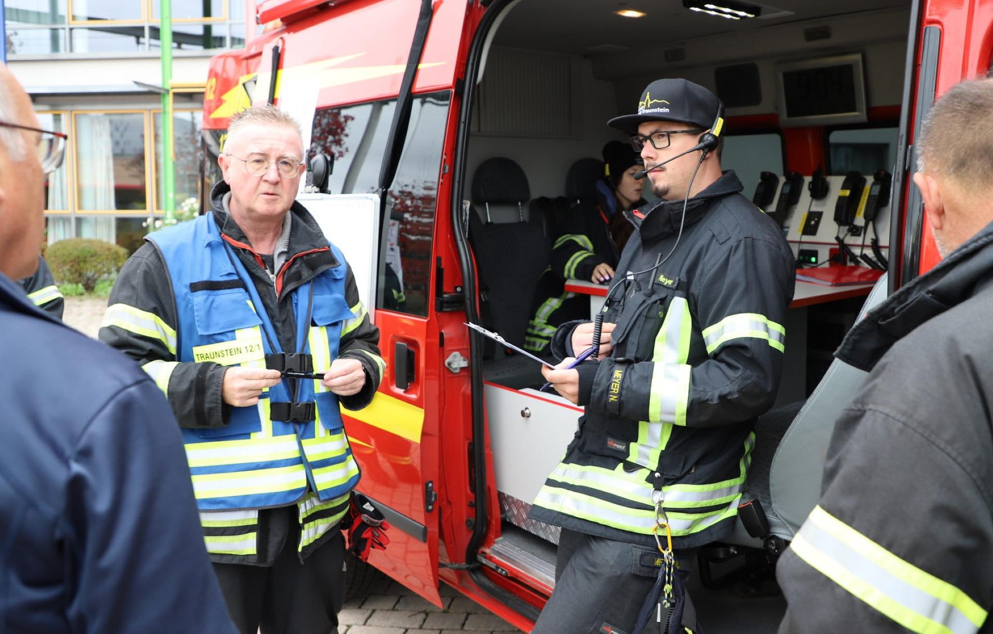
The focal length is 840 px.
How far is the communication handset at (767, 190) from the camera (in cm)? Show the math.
Edge pixels: (771, 172), (760, 208)
Actual size ≈ 25.9 cm
Size in pixels = √((771 - 760)² + (208 - 172)²) = 38 px
Distance from the camera = focal length × actual size / size in pixels = 840 × 25.9 / 38 = 572.5 cm
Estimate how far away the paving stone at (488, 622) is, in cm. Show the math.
Edge pixels: (462, 629), (518, 629)
Actual size ≈ 25.2 cm
Size in pixels = 518 - 462 = 56 px
Distance from the camera = focal length × actual size / size in pixels = 840 × 25.2 / 56 = 378.0 cm
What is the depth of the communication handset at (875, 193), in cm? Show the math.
Edge pixels: (882, 169), (866, 224)
Actual size ≈ 33.9 cm
Size in pixels = √((882 - 866)² + (224 - 169)²) = 57 px
Distance from the camera = focal length × actual size / size in pixels = 840 × 33.9 / 57 = 499.6 cm
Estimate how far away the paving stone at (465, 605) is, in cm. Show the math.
Edge pixels: (448, 602), (489, 612)
Actual size ≈ 19.6 cm
Size in pixels = √((489 - 448)² + (612 - 602)²) = 42 px
Distance from the camera = focal length × actual size / size in pixels = 840 × 19.6 / 42 = 392.0 cm
